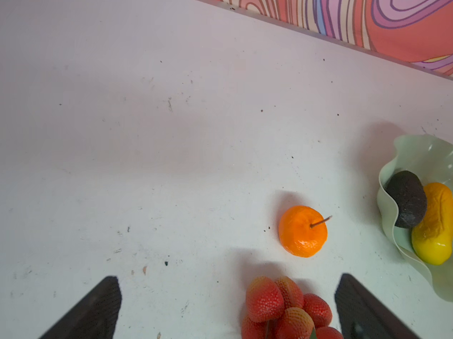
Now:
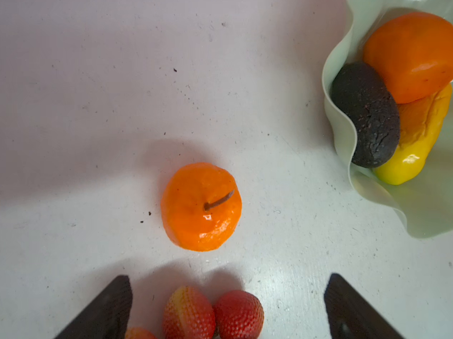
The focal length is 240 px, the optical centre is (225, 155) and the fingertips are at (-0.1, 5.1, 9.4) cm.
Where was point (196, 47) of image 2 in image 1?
[304, 149]
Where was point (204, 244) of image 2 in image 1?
[302, 250]
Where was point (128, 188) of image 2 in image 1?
[260, 210]
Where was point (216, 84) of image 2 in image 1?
[312, 170]
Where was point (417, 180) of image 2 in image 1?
[445, 267]
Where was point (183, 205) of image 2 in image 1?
[297, 222]
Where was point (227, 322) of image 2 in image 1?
[311, 305]
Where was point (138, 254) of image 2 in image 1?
[259, 249]
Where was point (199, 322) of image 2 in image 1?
[296, 296]
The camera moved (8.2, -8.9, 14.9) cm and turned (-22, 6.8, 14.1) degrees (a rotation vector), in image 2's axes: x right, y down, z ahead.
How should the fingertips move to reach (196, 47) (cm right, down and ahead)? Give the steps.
In image 1: (304, 149)
Lens distortion: small
Corrected for the turn = (304, 149) rotated by (22, -6.8, -14.1) degrees = (264, 36)
Disparity in x = 264 − 196 = 68 px
Pixels from centre = 264 − 225 = 39 px
Depth = (focal length × move right − pixels from centre × move ahead) / disparity = (240 × 8.2 − 39 × 14.9) / 68 = (1968 − 581.1) / 68 = 1386.9 / 68 = 20.4 cm
Right of the camera ≈ -2.5 cm
Down from the camera ≈ -8.6 cm
From the fingertips = (right, down, depth) − fingertips = (-2.5, -8.6, 20.4) − (-0.1, 5.1, 9.4) = (-2.4, -13.7, 11.0) cm
If I closed now, would that point be between the fingertips? no
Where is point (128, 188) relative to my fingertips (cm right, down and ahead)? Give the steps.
In image 1: (260, 210)
Lens distortion: small
Corrected for the turn = (260, 210) rotated by (22, -6.8, -14.1) degrees = (232, 111)
Disparity in x = 232 − 128 = 104 px
Pixels from centre = 232 − 225 = 7 px
Depth = (focal length × move right − pixels from centre × move ahead) / disparity = (240 × 8.2 − 7 × 14.9) / 104 = (1968 − 104.3) / 104 = 1863.7 / 104 = 17.9 cm
Right of the camera ≈ -7.3 cm
Down from the camera ≈ 2.3 cm
From the fingertips = (right, down, depth) − fingertips = (-7.3, 2.3, 17.9) − (-0.1, 5.1, 9.4) = (-7.2, -2.8, 8.5) cm
If I closed now, would that point be between the fingertips? no
